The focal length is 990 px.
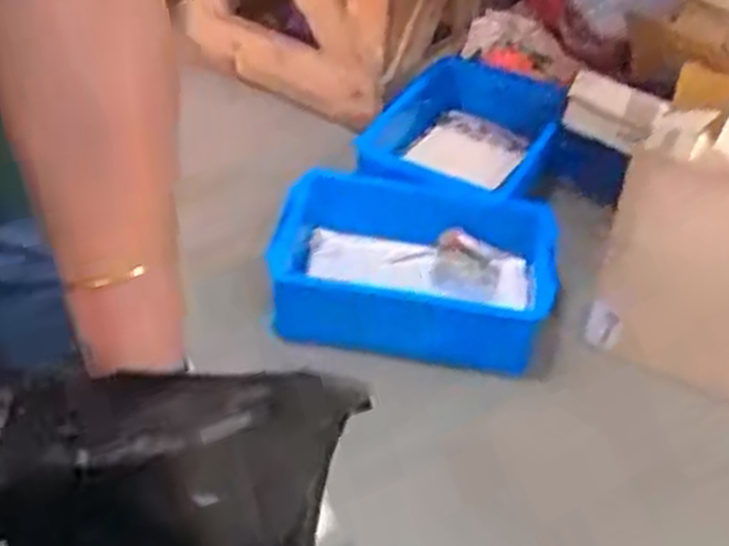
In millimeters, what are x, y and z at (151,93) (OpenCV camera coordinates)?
(-96, -81, 452)

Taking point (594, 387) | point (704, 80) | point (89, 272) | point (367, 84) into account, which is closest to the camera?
point (89, 272)

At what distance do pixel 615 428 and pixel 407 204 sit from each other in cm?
43.1

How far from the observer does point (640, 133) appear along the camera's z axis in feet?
4.436

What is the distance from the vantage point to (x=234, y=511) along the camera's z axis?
482mm

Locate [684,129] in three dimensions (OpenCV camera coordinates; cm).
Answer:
(37.3, -16.8, 114.0)

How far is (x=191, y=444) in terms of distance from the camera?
494 millimetres

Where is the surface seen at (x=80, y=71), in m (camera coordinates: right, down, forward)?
(-0.122, -0.087, 0.432)

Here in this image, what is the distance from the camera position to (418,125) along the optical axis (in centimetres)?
171.2

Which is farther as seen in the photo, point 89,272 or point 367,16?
point 367,16

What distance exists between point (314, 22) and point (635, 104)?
1.625ft

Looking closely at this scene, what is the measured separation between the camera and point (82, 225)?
460 millimetres

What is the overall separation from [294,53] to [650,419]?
30.07 inches

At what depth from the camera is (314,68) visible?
4.980ft

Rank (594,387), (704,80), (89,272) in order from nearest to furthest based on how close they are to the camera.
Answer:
1. (89,272)
2. (704,80)
3. (594,387)

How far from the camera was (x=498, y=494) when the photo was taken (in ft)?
4.633

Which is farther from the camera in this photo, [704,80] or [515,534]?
[515,534]

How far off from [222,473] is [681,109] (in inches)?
34.87

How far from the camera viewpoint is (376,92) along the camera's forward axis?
4.939 ft

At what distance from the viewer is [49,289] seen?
0.661 meters

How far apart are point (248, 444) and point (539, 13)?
130.3 cm

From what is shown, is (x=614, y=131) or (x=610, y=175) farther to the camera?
(x=610, y=175)

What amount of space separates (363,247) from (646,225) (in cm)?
40.0
